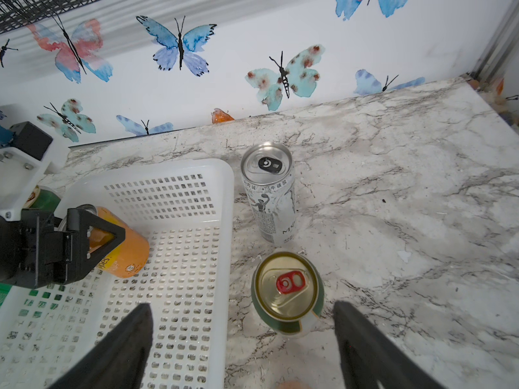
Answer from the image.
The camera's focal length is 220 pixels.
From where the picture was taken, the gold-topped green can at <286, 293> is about 18.3 centimetres away.
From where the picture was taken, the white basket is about 24.5 centimetres away.
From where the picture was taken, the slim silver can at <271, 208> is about 23.6 centimetres away.
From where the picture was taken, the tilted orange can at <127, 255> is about 29.9 centimetres away.
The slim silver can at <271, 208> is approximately 4.9 centimetres in width.
